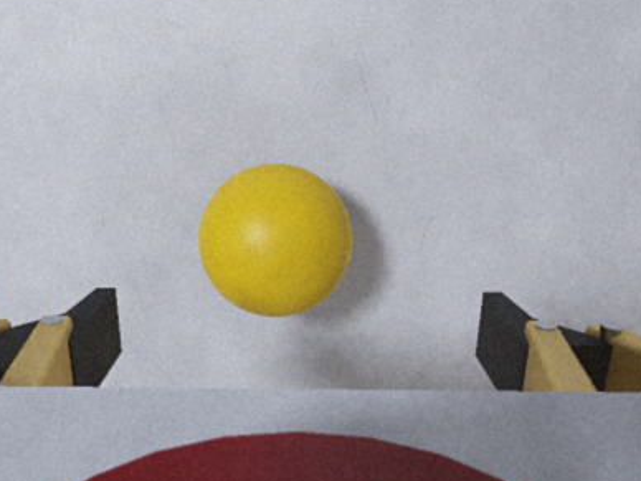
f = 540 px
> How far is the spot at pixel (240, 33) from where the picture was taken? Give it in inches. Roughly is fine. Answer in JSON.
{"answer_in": 9}
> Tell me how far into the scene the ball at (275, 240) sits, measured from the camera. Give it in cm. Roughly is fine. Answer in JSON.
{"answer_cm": 20}
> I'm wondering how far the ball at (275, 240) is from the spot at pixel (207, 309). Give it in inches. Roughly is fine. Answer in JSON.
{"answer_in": 4}
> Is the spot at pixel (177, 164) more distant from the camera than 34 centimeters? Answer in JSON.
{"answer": false}
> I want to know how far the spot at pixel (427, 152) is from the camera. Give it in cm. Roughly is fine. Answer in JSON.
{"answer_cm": 26}
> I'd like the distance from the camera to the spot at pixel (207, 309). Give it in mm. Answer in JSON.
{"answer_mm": 281}
